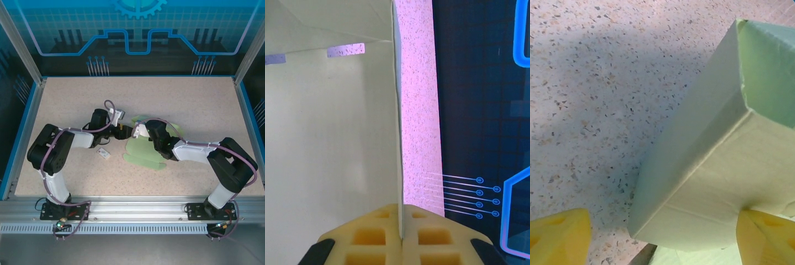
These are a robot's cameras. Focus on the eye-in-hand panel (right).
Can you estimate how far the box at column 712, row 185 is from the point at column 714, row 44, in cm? 22.7 centimeters
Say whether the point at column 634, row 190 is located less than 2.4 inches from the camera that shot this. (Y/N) N
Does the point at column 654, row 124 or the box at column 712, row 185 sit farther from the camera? the point at column 654, row 124
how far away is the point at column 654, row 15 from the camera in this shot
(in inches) 9.3 inches
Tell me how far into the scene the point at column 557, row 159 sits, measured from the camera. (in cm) 13.5 centimeters
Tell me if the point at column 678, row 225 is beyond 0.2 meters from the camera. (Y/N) N
